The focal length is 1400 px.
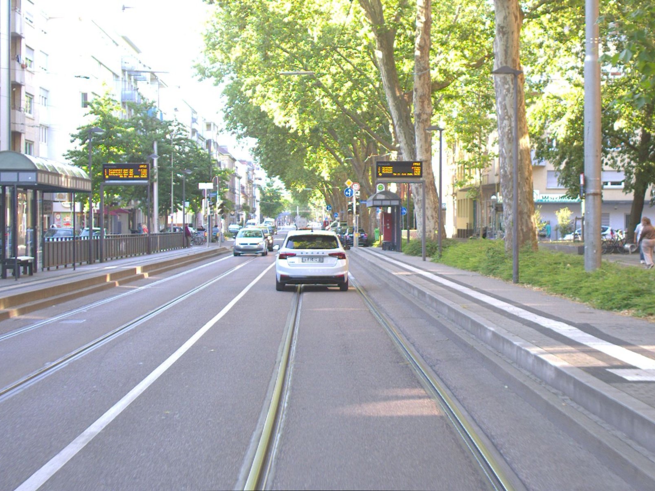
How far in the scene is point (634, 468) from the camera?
8.08 meters

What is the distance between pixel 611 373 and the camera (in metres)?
11.1

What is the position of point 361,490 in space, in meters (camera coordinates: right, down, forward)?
(0.19, 1.40, 8.06)

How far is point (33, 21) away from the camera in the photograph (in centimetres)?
7743

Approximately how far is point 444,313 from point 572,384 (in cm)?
1048

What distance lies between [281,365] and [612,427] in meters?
6.31

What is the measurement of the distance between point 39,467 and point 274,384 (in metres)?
4.83

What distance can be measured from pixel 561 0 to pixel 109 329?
137 ft

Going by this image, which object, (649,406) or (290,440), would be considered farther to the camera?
(290,440)

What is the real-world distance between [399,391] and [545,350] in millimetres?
1514

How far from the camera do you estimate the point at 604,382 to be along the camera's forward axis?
10.5m

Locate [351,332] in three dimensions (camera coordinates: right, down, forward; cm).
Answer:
(34, 122, 1975)

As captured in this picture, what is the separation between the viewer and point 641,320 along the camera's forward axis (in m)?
18.0

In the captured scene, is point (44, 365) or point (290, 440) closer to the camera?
point (290, 440)

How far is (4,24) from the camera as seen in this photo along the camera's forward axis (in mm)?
71775

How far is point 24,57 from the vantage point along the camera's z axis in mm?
75797

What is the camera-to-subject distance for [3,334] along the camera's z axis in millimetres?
19452

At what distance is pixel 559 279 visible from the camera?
2602cm

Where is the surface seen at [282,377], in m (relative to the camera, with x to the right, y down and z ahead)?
(-0.45, 1.30, 13.92)

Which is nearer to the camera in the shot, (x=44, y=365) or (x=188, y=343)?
(x=44, y=365)

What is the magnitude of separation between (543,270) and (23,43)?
52658 mm

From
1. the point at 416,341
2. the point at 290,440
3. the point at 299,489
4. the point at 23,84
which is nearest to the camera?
the point at 299,489

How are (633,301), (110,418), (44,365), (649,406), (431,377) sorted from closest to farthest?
(649,406) < (110,418) < (431,377) < (44,365) < (633,301)
